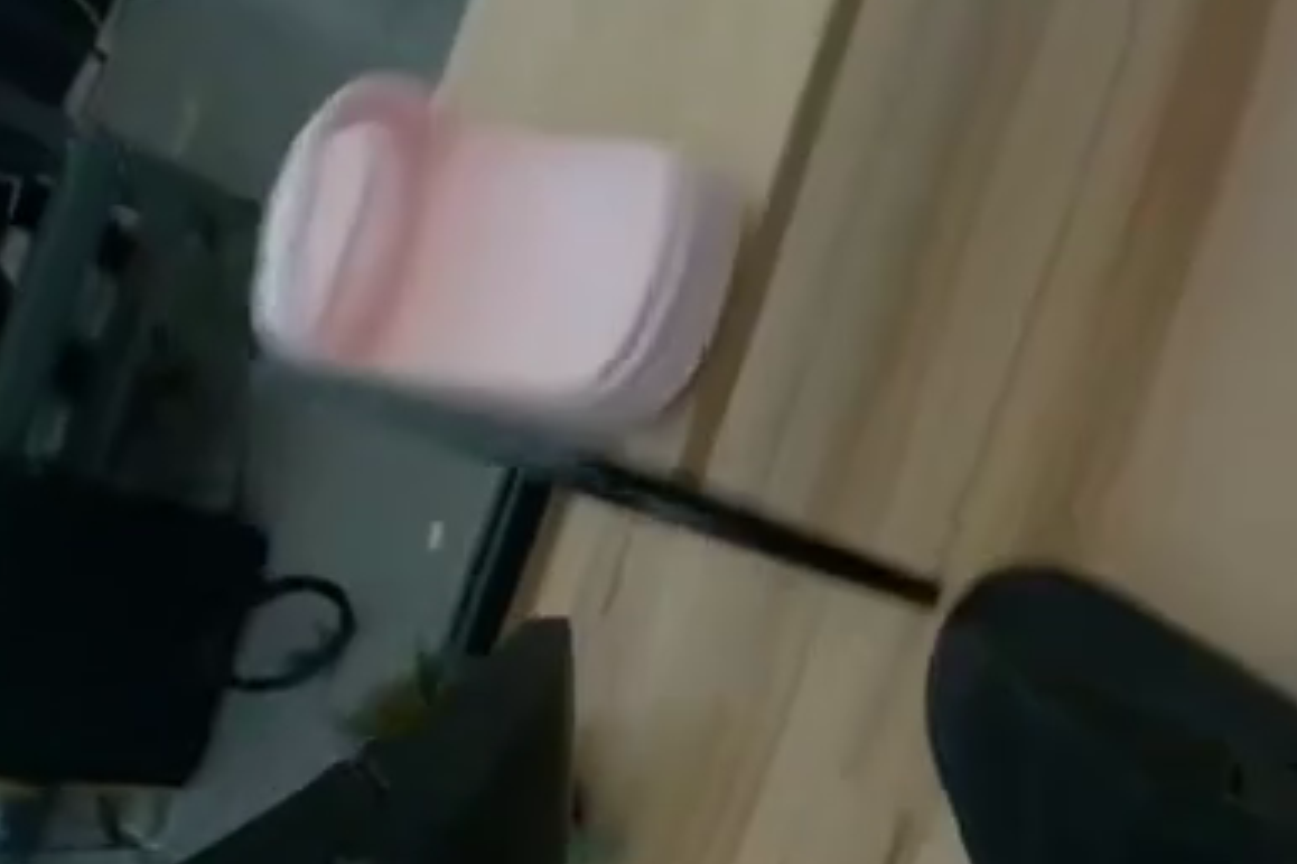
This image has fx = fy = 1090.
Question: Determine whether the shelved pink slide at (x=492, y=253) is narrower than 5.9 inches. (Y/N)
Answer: Y

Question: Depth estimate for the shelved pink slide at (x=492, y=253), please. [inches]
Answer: The depth of the shelved pink slide at (x=492, y=253) is 13.1 inches.

